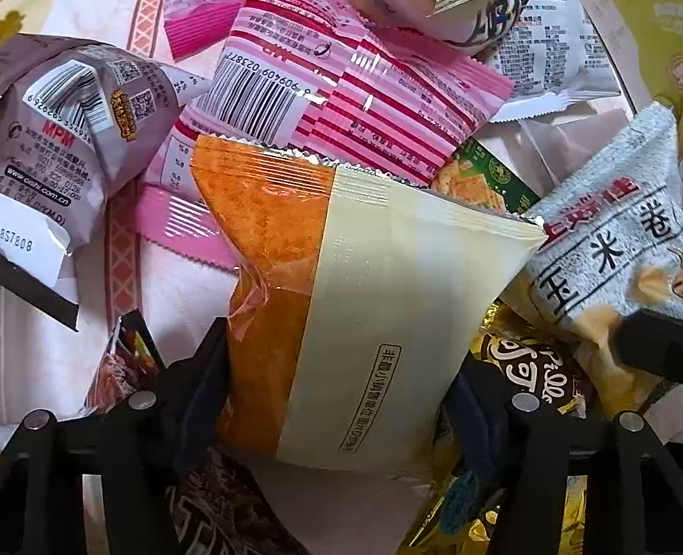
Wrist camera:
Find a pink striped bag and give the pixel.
335,98
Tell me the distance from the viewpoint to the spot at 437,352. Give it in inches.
Approximately 3.6 inches.
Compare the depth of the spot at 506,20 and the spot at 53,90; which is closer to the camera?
The spot at 53,90.
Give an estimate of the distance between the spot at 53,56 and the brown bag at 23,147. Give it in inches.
Approximately 1.3 inches.
